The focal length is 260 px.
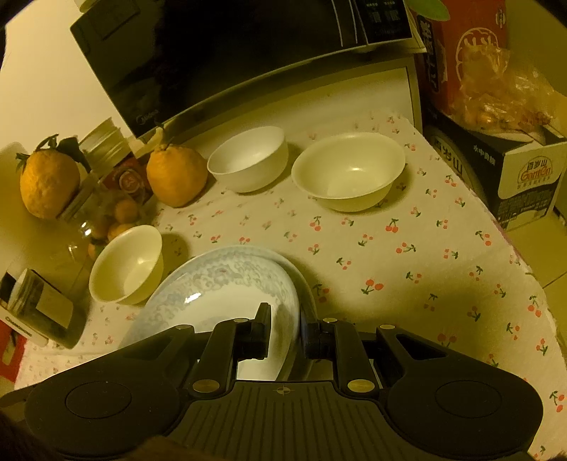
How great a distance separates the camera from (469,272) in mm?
173

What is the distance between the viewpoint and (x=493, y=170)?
0.369 meters

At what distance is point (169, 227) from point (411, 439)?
37.8 centimetres

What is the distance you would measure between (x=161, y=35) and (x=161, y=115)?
122 millimetres

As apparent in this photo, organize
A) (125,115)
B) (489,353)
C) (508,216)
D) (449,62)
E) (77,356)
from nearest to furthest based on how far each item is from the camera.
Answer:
(489,353) → (77,356) → (125,115) → (449,62) → (508,216)

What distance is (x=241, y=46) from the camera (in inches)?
10.44

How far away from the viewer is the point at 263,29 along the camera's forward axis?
0.250 m

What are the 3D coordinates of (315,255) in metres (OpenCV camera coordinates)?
(0.029, 0.009, 0.241)

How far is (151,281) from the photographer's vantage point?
10.05 inches

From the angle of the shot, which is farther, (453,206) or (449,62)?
(449,62)

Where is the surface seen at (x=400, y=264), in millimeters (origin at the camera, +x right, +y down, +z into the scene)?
(95, 15, 204)

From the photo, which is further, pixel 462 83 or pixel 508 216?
pixel 508 216

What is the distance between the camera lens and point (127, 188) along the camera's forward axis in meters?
0.376

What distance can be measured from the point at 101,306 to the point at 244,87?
0.391 metres

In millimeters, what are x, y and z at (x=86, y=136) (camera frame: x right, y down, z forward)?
(-307, -169, 300)

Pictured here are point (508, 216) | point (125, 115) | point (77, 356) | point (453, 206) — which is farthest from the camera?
point (508, 216)

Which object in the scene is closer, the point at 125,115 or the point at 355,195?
the point at 355,195

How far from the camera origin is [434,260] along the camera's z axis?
193 millimetres

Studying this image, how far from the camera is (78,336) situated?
28.3 cm

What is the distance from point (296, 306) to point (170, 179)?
11.45 inches

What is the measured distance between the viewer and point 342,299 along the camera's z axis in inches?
8.03

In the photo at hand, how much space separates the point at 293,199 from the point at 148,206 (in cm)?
27.2

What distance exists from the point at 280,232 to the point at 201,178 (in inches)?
6.78
